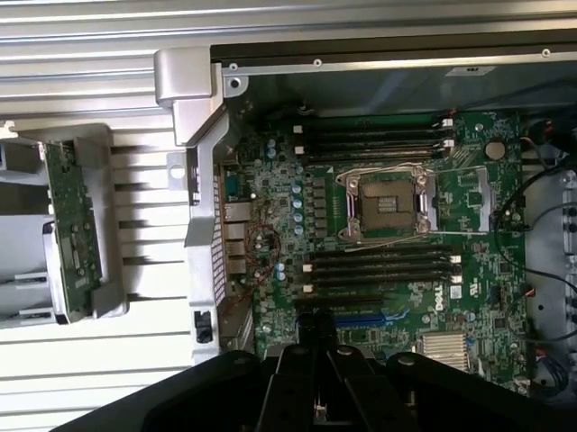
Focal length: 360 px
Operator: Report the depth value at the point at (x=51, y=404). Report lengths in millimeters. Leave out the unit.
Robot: 384
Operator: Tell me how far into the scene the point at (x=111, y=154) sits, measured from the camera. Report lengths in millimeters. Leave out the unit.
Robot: 378
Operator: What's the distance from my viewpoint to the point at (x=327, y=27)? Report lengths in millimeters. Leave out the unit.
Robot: 363
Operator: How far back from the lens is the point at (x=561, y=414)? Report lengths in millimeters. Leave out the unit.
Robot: 75
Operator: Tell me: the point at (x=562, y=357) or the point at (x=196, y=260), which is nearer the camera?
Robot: point at (x=196, y=260)
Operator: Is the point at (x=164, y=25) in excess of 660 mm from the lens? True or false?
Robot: false
